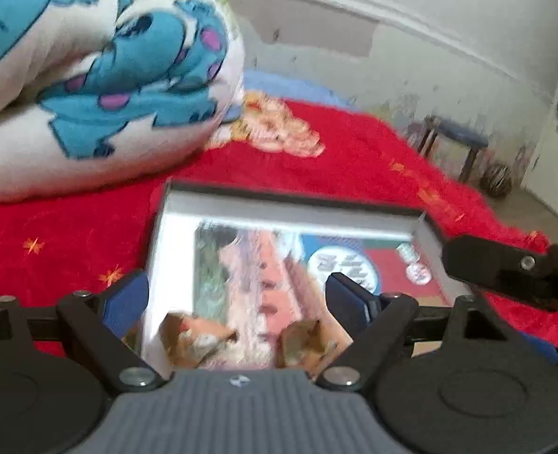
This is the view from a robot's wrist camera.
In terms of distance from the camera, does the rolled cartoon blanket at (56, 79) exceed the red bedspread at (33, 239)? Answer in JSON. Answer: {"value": true}
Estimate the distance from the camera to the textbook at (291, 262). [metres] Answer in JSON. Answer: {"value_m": 0.340}
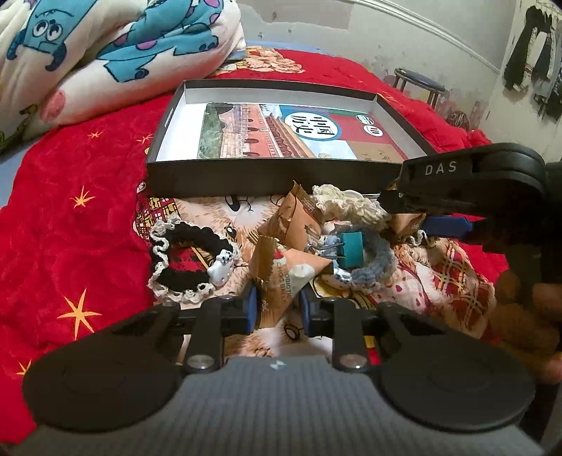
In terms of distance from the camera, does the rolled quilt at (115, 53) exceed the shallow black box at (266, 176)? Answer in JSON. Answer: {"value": true}
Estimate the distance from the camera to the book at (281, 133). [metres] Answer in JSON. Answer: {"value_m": 0.311}
